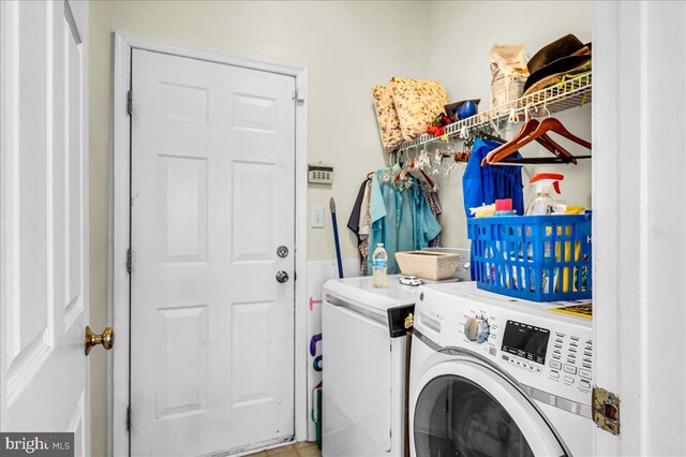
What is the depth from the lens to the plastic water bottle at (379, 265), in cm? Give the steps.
Opposite edges: (379, 242), (379, 287)
Actual span across the view ~ 20.6 cm
Apparent span = 287 - 242 = 45 px
Focal length ~ 370 px
Distance = focal length * actual span / apparent span = 370 * 20.6 / 45 = 169.4 cm
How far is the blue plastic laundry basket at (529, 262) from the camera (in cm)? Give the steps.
Opposite edges: (470, 256), (592, 256)
Actual span across the view ~ 32.6 cm
Apparent span = 592 - 470 = 122 px
Distance = focal length * actual span / apparent span = 370 * 32.6 / 122 = 98.9 cm
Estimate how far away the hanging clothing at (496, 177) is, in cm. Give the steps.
Opposite edges: (477, 138), (523, 213)
Actual span across the view ~ 36.1 cm
Apparent span = sqrt((523 - 477)**2 + (213 - 138)**2) = 88 px
Distance = focal length * actual span / apparent span = 370 * 36.1 / 88 = 151.8 cm
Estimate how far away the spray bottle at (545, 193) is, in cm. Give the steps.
Opposite edges: (543, 171), (543, 214)
Actual span across the view ~ 12.9 cm
Apparent span = 214 - 171 = 43 px
Distance = focal length * actual span / apparent span = 370 * 12.9 / 43 = 111.0 cm
